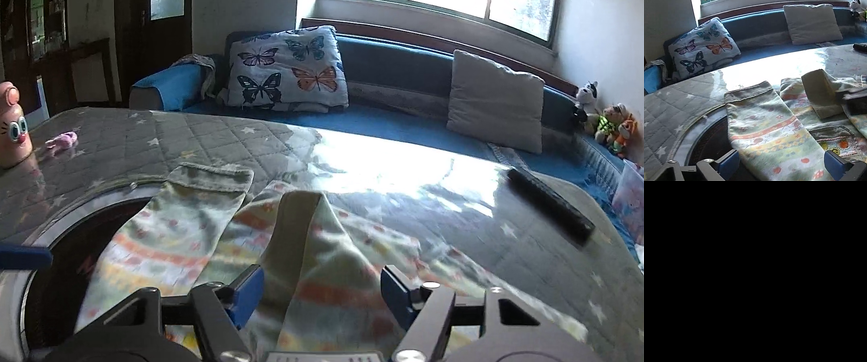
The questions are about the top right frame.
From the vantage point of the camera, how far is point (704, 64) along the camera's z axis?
4.673 ft

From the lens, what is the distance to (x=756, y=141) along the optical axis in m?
0.225

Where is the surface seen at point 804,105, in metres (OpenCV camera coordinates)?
(0.084, 0.026, 0.277)

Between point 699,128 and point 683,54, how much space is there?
4.377 ft

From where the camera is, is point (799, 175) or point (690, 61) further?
point (690, 61)

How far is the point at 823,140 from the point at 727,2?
8.067ft

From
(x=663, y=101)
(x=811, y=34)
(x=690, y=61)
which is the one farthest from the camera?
(x=811, y=34)

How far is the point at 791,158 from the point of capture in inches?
6.91

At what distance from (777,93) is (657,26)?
193.2cm

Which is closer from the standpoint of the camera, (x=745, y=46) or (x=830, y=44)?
(x=830, y=44)

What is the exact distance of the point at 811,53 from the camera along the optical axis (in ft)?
1.623

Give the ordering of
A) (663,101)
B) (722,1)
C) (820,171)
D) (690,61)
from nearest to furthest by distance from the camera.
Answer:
1. (820,171)
2. (663,101)
3. (690,61)
4. (722,1)

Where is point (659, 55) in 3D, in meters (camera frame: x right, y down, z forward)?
(-1.181, -0.461, 1.750)

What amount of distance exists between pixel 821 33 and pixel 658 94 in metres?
1.674

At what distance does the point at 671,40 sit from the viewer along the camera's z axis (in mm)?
1632

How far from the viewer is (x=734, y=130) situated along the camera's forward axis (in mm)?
259

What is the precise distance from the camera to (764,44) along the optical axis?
176.7cm

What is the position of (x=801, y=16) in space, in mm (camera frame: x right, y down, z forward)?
(466, -814, 1620)

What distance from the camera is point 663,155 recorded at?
0.248 meters

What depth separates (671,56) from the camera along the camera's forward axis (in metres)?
1.501

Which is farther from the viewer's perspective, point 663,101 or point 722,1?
point 722,1

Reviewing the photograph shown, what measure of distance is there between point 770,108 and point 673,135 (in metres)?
0.199

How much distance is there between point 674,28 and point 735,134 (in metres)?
1.880
